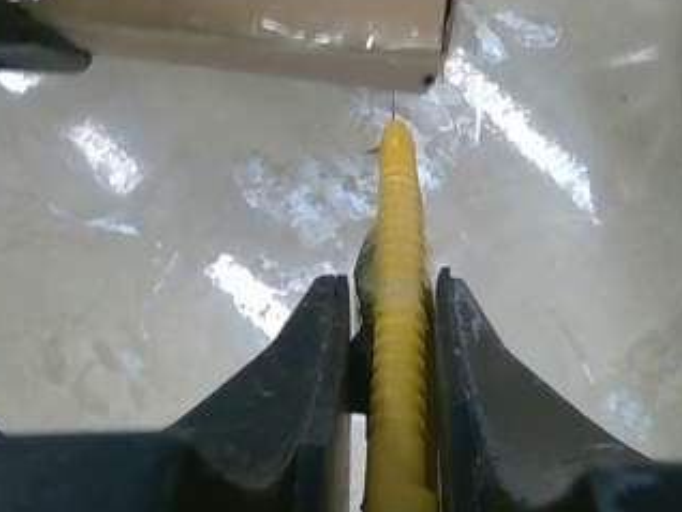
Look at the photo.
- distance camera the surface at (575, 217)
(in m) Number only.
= 0.408
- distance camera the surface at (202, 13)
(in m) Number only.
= 0.224
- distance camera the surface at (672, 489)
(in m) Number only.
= 0.033
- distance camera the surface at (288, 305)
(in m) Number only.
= 0.425
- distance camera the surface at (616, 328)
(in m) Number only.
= 0.415
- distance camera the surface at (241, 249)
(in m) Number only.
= 0.423
